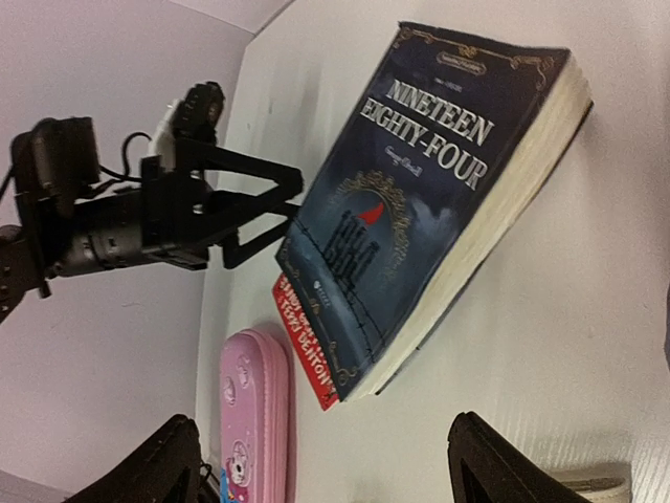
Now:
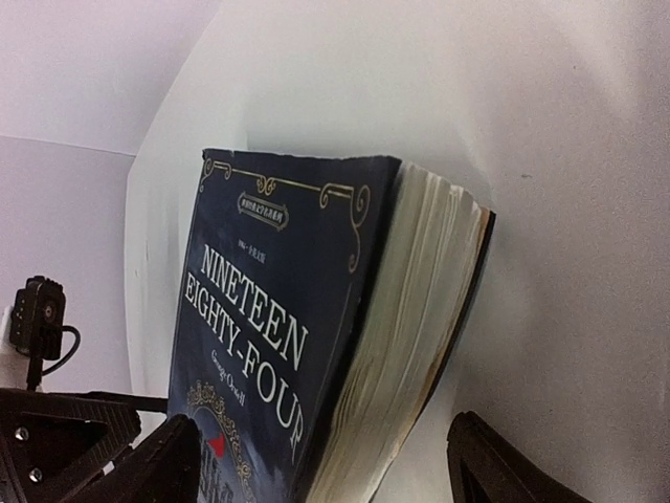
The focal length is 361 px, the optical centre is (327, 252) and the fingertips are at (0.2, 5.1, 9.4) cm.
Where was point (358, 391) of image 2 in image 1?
[527, 144]
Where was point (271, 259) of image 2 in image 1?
[468, 89]
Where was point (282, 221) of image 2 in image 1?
[480, 70]
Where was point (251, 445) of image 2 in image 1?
[419, 201]
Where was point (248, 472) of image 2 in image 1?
[407, 222]
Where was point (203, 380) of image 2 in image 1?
[367, 170]
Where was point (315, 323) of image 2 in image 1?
[501, 119]
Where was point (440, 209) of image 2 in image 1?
[576, 81]
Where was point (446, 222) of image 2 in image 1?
[577, 88]
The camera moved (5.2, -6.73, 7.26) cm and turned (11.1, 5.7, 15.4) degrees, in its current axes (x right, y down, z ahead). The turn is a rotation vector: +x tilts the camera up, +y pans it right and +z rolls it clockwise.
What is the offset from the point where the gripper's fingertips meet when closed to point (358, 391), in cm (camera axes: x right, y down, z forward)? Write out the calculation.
Same point in image 1: (527, 144)
Lens distortion: too large to triangulate
Depth: about 8.0 cm
Right of the camera: about 0.7 cm
Down from the camera: about 3.3 cm
From the fingertips = (right, down, depth) - fingertips = (0.7, 3.3, 8.0) - (0.2, 5.1, 9.4) = (0.5, -1.8, -1.4) cm
Between the fingers? no
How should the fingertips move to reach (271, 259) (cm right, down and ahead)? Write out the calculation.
Same point in image 1: (468, 89)
Lens distortion: too large to triangulate
Depth: about 10.9 cm
Right of the camera = (x - centre x) * depth / focal length = (271 - 327) * 10.9 / 361 = -1.7 cm
Down from the camera = (y - centre y) * depth / focal length = (259 - 252) * 10.9 / 361 = 0.2 cm
From the fingertips = (right, down, depth) - fingertips = (-1.7, 0.2, 10.9) - (0.2, 5.1, 9.4) = (-1.9, -4.9, 1.5) cm
Between the fingers? no
